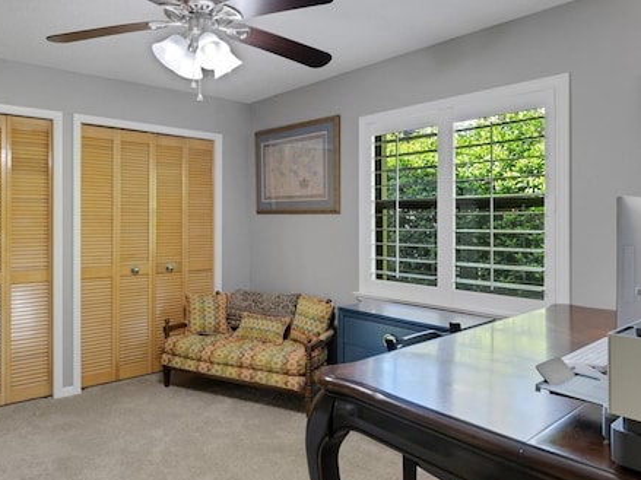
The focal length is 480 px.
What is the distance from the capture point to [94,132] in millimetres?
3737

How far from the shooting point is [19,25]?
2671 mm

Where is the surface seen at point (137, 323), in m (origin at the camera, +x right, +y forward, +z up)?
(-1.57, 4.06, -0.71)

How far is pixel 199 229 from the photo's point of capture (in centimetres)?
444

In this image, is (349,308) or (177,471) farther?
(349,308)

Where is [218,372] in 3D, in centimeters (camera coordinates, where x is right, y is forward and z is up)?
(-77, 359, -98)

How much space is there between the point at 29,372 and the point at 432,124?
344 cm

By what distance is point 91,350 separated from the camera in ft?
12.4

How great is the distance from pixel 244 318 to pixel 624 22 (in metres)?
3.09

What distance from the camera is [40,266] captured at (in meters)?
3.53

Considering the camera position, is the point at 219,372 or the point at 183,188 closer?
the point at 219,372

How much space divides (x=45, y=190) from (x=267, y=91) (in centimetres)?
204

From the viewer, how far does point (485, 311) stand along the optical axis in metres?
3.07

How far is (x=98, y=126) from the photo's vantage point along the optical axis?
376 cm

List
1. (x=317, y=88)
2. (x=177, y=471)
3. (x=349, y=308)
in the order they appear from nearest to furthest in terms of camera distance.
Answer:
(x=177, y=471)
(x=349, y=308)
(x=317, y=88)

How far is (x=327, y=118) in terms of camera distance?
3.97m

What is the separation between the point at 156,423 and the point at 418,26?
301 cm

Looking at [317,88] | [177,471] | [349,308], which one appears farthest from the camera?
[317,88]

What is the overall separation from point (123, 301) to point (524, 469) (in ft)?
12.3

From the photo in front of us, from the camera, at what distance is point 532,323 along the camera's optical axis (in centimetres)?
177

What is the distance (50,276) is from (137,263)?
0.69 m

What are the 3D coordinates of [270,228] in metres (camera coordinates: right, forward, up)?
(-0.48, 4.57, 0.12)

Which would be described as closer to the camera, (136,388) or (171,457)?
(171,457)
